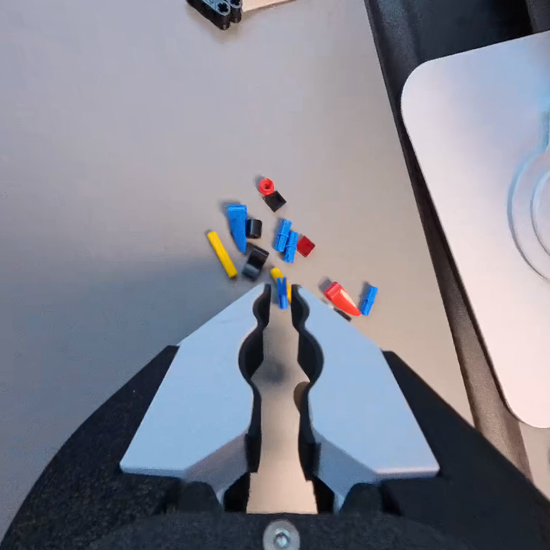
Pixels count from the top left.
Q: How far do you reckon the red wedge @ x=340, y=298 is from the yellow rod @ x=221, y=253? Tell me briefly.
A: It comes to 6.3 cm.
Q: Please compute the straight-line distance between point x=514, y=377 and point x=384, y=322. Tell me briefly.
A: I'd say 8.8 cm.
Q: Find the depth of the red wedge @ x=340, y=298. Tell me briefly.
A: Looks like 16.1 cm.
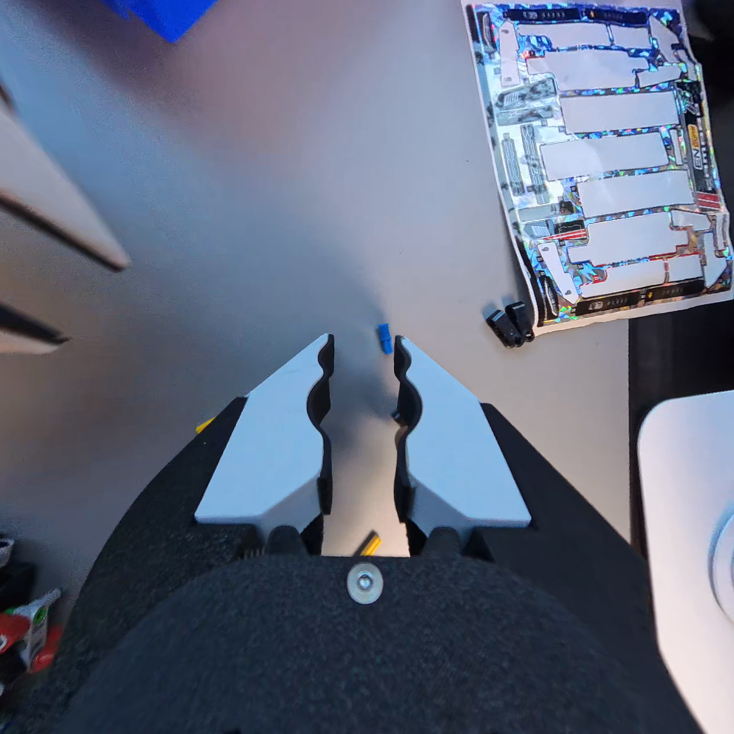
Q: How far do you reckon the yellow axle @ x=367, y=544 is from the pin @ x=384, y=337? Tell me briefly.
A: It comes to 10.6 cm.
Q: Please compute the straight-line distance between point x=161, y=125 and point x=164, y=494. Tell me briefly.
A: I'd say 17.1 cm.
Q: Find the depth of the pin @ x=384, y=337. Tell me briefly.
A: Looks like 15.9 cm.
